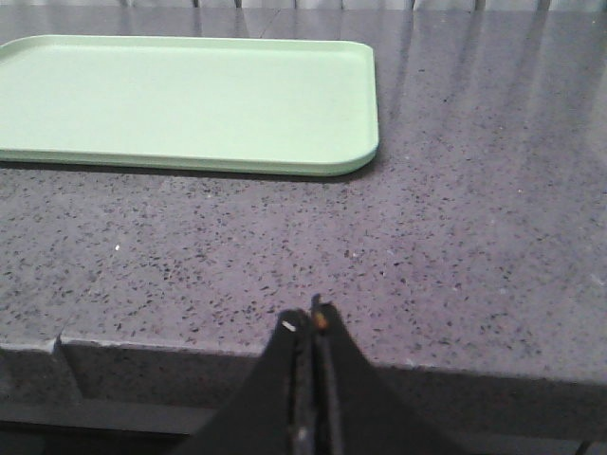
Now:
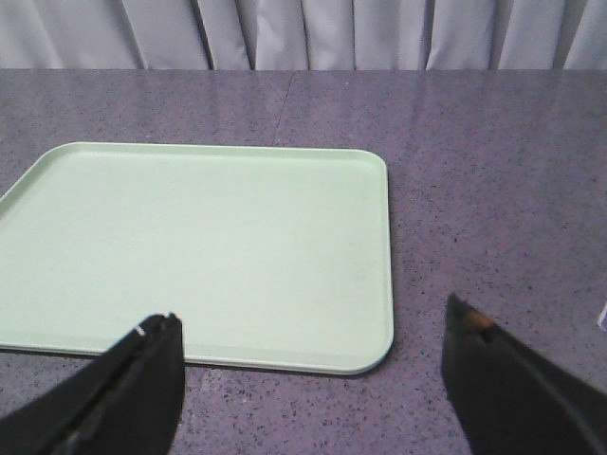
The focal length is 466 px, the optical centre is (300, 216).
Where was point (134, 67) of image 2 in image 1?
[117, 5]
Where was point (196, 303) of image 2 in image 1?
[162, 134]
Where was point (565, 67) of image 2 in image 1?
[550, 9]
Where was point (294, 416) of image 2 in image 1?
[265, 206]
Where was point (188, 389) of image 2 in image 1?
[145, 188]
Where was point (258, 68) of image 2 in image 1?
[244, 6]
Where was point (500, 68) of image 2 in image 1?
[486, 9]
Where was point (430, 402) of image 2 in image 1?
[418, 197]
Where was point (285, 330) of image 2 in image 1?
[259, 151]
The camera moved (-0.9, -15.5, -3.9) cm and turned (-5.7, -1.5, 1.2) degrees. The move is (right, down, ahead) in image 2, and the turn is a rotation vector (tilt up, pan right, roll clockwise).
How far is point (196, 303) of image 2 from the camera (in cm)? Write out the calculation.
Same point in image 1: (162, 134)
Lens distortion: small
Without the rotation = (162, 134) rotated by (5.7, 1.5, -1.2) degrees = (170, 89)
Parallax in y = 89 − 303 = -214 px
Pixels from centre = 89 − 216 = -127 px
Depth = (focal length × move down − pixels from centre × move ahead) ÷ parallax = (466 × (-15.5) − (-127) × (-3.9)) ÷ (-214) = (-7223 − 495.3) ÷ (-214) = -7718.3 ÷ (-214) = 36.1 cm
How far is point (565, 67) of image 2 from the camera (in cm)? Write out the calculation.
Same point in image 1: (550, 9)
Lens distortion: small
Without the rotation = (550, 9) rotated by (5.7, 1.5, -1.2) degrees = (574, -59)
Parallax in y = -59 − 67 = -126 px
Pixels from centre = -59 − 216 = -275 px
Depth = (focal length × move down − pixels from centre × move ahead) ÷ parallax = (466 × (-15.5) − (-275) × (-3.9)) ÷ (-126) = (-7223 − 1072.5) ÷ (-126) = -8295.5 ÷ (-126) = 65.8 cm
